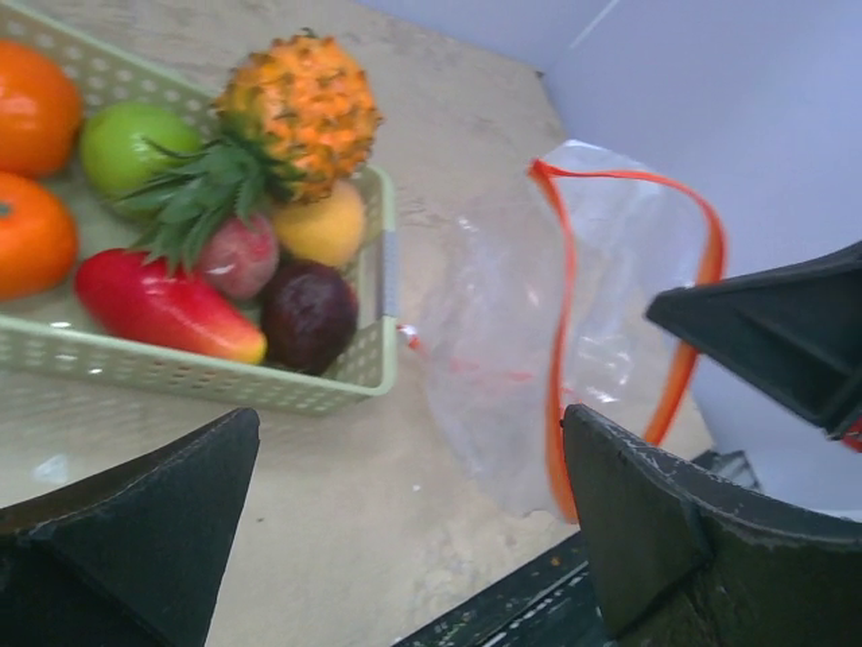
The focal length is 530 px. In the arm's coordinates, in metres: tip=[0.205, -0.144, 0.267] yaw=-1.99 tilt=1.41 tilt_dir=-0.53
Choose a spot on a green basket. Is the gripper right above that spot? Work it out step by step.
Green basket: at (49, 336)
Where the gripper would land: (186, 540)
Error right in the image ≈ -0.102 m
Error up in the image ≈ 0.076 m
Image right, in the arm's axes = (cos(yaw), sin(yaw)) = (cos(-1.99), sin(-1.99)) = (-0.407, -0.913)
Image up, in the arm's axes = (-sin(yaw), cos(yaw)) = (0.913, -0.407)
Move = error right * image right + error up * image up = -0.102 * (-0.407, -0.913) + 0.076 * (0.913, -0.407) = (0.111, 0.062) m
New position = tip + move = (0.205, -0.144) + (0.111, 0.062) = (0.316, -0.082) m
Length of the move = sqrt(0.111^2 + 0.062^2) = 0.127 m
Lined up (within 0.02 m)? 0.127 >= 0.02, so no
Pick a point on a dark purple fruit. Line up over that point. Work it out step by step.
Dark purple fruit: at (310, 310)
Where the gripper would land: (186, 540)
Error right in the image ≈ 0.034 m
Error up in the image ≈ 0.147 m
Image right, in the arm's axes = (cos(yaw), sin(yaw)) = (cos(-1.99), sin(-1.99)) = (-0.407, -0.913)
Image up, in the arm's axes = (-sin(yaw), cos(yaw)) = (0.913, -0.407)
Move = error right * image right + error up * image up = 0.034 * (-0.407, -0.913) + 0.147 * (0.913, -0.407) = (0.120, -0.091) m
New position = tip + move = (0.205, -0.144) + (0.120, -0.091) = (0.325, -0.235) m
Length of the move = sqrt(0.120^2 + (-0.091)^2) = 0.151 m
Already lined up (within 0.02 m)? 0.151 >= 0.02, so no
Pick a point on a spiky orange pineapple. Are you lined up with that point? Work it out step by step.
Spiky orange pineapple: at (298, 113)
Where the gripper would land: (186, 540)
Error right in the image ≈ -0.023 m (measured parallel to the ground, though from here the point appears right of the landing spot)
Error up in the image ≈ 0.221 m
Image right, in the arm's axes = (cos(yaw), sin(yaw)) = (cos(-1.99), sin(-1.99)) = (-0.407, -0.913)
Image up, in the arm's axes = (-sin(yaw), cos(yaw)) = (0.913, -0.407)
Move = error right * image right + error up * image up = -0.023 * (-0.407, -0.913) + 0.221 * (0.913, -0.407) = (0.211, -0.069) m
New position = tip + move = (0.205, -0.144) + (0.211, -0.069) = (0.416, -0.213) m
Length of the move = sqrt(0.211^2 + (-0.069)^2) = 0.222 m
Lined up (within 0.02 m)? 0.222 >= 0.02, so no
